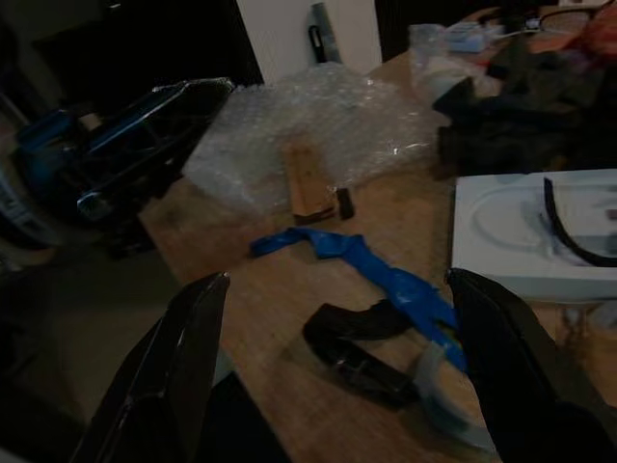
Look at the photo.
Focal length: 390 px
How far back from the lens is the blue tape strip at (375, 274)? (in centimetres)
28.1
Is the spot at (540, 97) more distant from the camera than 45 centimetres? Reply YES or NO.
NO
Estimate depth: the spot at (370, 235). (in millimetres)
318
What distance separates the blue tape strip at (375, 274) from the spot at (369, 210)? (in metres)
0.077
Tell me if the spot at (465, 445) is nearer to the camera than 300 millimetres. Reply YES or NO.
YES
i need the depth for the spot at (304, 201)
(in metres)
0.343
